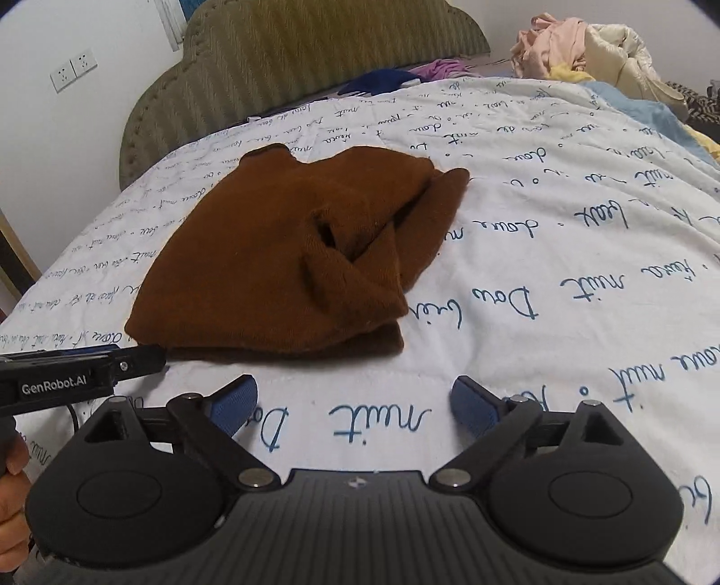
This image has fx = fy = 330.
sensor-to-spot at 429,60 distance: 142 centimetres
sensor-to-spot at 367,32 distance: 116 centimetres
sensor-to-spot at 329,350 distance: 18 centimetres
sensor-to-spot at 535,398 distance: 13 centimetres
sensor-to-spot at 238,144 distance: 57 centimetres
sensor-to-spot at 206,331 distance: 18 centimetres
